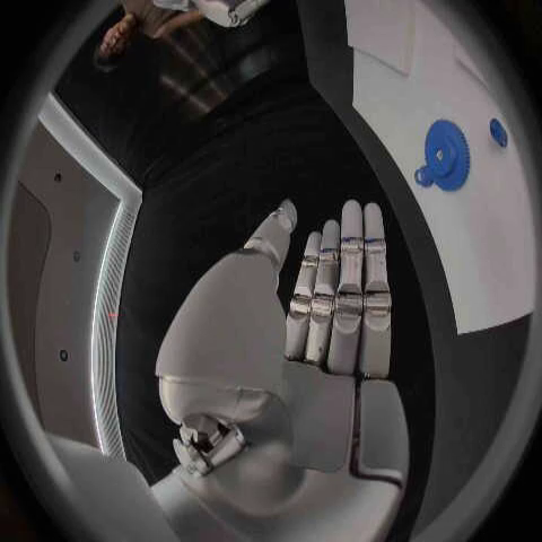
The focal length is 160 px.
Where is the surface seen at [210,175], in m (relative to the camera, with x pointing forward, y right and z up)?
(0.984, -0.453, 0.561)

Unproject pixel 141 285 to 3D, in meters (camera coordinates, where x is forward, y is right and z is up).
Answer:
(0.979, -1.069, -0.089)

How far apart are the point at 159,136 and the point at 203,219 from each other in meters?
0.906

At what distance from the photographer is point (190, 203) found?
0.983 m

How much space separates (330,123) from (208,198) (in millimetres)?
915

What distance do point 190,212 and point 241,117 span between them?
30.08 inches

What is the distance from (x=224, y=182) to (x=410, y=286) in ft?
3.515

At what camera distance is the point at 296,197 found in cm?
74.4

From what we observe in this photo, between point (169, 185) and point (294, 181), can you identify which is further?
point (169, 185)

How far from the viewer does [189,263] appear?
869mm

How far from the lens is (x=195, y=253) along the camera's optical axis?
868 mm

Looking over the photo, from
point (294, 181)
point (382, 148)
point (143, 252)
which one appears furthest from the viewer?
point (143, 252)

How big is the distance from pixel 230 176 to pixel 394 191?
3.115ft

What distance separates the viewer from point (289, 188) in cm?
77.7

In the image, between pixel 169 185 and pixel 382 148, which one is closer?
pixel 382 148

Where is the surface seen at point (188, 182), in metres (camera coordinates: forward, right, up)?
(1.052, -0.685, 0.578)

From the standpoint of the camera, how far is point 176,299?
2.745ft

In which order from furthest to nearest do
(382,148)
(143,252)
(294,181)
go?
(143,252) → (294,181) → (382,148)

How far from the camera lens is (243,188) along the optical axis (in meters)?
0.863

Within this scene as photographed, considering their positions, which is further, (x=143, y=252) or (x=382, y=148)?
(x=143, y=252)

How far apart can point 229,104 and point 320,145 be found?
0.784 metres

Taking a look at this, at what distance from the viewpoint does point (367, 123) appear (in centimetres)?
20.8

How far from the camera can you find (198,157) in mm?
1088
